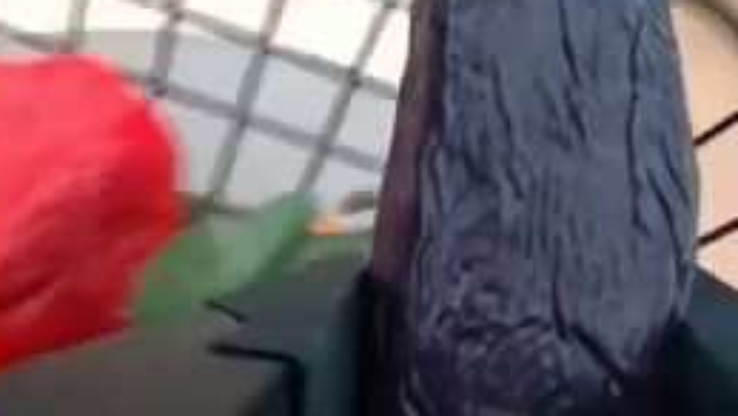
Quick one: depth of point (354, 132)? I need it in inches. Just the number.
12.6

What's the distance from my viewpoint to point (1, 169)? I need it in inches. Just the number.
7.6

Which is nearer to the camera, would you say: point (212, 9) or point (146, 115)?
point (146, 115)

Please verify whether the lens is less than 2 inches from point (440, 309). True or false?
False.

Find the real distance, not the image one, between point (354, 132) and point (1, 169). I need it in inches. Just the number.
5.8

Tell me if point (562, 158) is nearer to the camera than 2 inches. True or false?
False.

